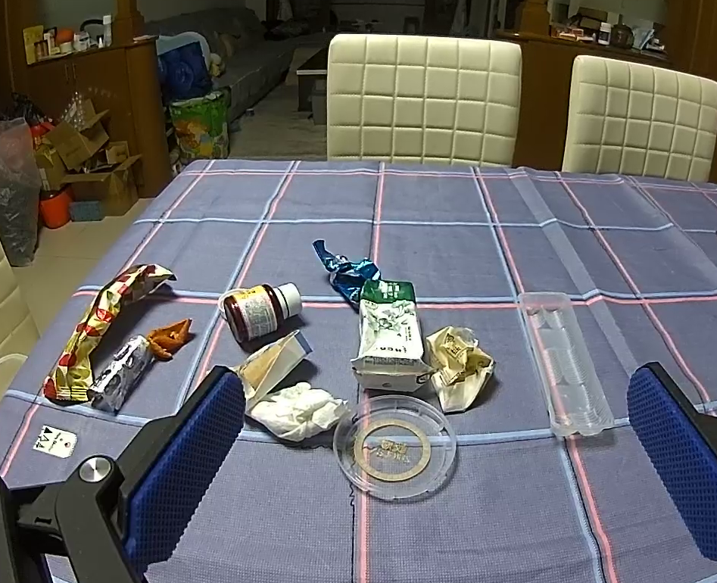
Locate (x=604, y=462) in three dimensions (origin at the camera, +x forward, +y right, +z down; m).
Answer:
(0.308, 0.183, 0.138)

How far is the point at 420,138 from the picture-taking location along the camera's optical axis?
919 mm

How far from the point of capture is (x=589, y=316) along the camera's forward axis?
44.7 cm

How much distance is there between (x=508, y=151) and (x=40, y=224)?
2493 millimetres

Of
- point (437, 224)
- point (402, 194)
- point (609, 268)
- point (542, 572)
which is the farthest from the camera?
point (402, 194)

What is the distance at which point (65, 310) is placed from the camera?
0.469m

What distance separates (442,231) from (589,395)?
302mm

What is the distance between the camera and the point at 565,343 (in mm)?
413

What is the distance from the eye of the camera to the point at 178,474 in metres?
0.086

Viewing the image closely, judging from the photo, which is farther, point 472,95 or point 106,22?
point 106,22

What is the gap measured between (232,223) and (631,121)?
31.60 inches

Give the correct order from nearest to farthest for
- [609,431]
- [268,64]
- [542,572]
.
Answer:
[542,572] → [609,431] → [268,64]

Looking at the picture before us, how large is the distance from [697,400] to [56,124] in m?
2.809

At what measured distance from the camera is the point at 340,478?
1.049ft

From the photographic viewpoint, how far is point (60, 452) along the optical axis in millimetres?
321

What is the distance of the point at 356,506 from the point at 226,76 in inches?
142.42

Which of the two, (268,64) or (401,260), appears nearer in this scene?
(401,260)

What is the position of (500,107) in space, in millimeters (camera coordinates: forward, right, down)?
(862, 280, -371)

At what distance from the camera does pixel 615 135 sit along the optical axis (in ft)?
2.691

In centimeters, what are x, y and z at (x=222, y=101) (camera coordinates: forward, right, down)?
(269.9, -89.2, -116.5)

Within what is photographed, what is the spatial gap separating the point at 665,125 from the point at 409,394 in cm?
86.1

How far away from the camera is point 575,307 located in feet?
1.502

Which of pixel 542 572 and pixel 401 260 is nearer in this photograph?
pixel 542 572
